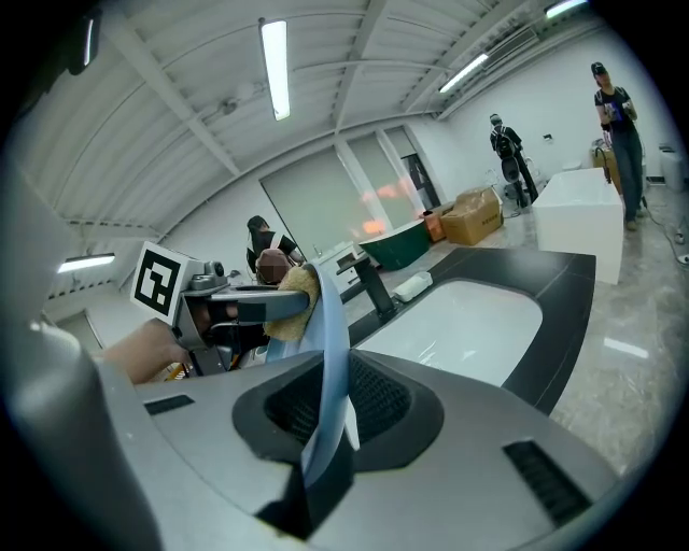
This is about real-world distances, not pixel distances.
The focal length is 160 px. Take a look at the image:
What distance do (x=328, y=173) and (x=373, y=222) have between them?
124.3cm

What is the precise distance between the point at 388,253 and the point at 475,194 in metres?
1.65

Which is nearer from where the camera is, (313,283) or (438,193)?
(313,283)

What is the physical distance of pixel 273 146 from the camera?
220.9 cm

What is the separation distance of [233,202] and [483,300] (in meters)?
3.29

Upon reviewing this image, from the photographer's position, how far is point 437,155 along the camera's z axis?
9.930 ft

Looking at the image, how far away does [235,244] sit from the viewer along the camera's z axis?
8.034 feet

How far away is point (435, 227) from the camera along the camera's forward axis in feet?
8.35

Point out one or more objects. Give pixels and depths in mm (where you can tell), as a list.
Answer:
- scrubber [301, 278]: 192 mm
- plate [325, 355]

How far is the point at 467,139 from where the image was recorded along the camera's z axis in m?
2.75

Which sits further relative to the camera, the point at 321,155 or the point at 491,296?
the point at 321,155

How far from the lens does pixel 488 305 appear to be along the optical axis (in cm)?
30.4

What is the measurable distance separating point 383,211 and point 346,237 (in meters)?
0.88

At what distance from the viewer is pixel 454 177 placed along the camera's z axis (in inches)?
123.55

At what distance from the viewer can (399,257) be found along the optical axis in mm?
2516

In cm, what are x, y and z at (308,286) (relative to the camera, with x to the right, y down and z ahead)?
(-4.4, 1.9, 19.3)

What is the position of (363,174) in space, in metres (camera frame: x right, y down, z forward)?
(0.347, -1.824, 2.813)

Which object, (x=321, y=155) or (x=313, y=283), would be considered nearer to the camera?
(x=313, y=283)
